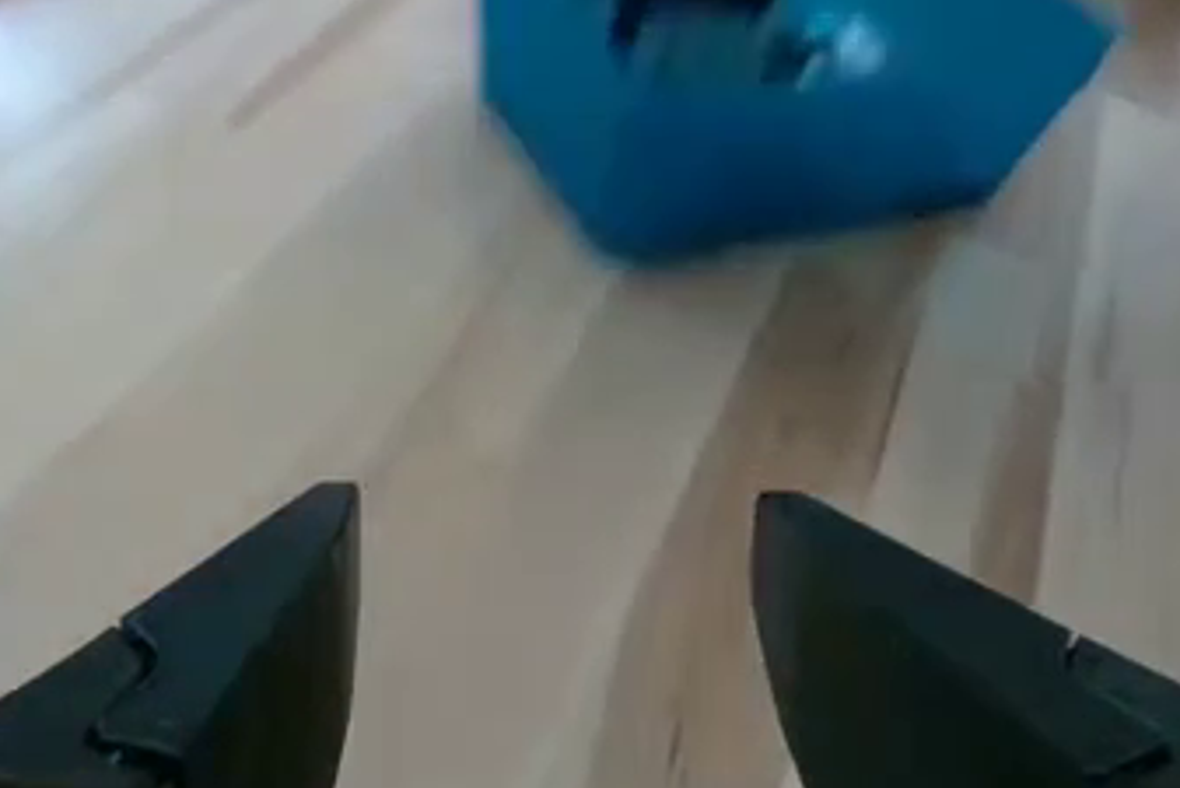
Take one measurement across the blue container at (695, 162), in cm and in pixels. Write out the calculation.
Real size ≈ 20.0 cm
Edge pixels: (484, 86), (1103, 49)
Size in pixels = √((1103 − 484)² + (86 − 49)²) = 620 px
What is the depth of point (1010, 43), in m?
0.394
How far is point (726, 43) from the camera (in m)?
0.343
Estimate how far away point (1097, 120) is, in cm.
45.5
